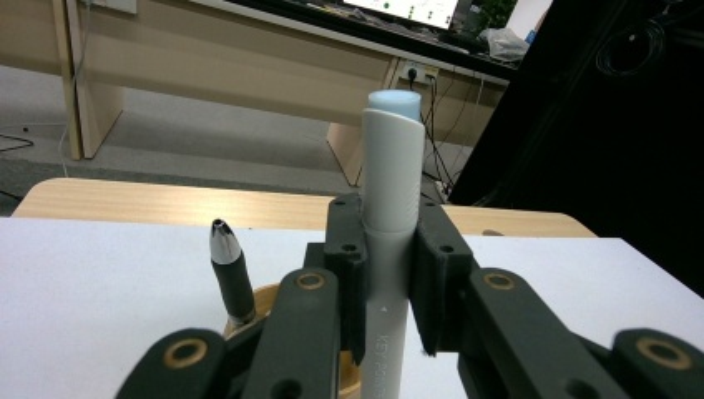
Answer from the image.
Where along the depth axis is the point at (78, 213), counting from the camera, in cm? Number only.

34

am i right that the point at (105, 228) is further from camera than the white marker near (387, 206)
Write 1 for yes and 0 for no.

1

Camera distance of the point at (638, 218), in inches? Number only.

42

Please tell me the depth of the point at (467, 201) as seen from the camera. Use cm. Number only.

159

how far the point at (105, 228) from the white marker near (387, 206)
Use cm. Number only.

31

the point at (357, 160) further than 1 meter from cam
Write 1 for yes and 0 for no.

1

